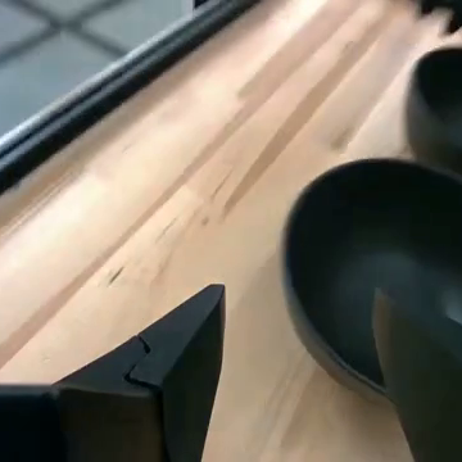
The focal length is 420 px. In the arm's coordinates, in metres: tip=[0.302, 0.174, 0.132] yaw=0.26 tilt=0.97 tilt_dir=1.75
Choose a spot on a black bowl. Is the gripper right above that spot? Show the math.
Black bowl: pixel (395, 230)
Spot straight below the gripper: (255, 423)
Gap right in the picture ≈ 0.090 m
Gap up in the picture ≈ 0.118 m
Picture right, in the arm's axes = (cos(yaw), sin(yaw)) = (cos(0.26), sin(0.26)) = (0.966, 0.257)
Picture up, in the arm's axes = (-sin(yaw), cos(yaw)) = (-0.257, 0.966)
Move = gap right × picture right + gap up × picture up = 0.090 × (0.966, 0.257) + 0.118 × (-0.257, 0.966) = (0.057, 0.137) m
Target = tip + move = (0.302, 0.174) + (0.057, 0.137) = (0.359, 0.311) m
Distance to move = √(0.057² + 0.137²) = 0.148 m
Lined up (within 0.02 m)? 0.148 ≥ 0.02, so no
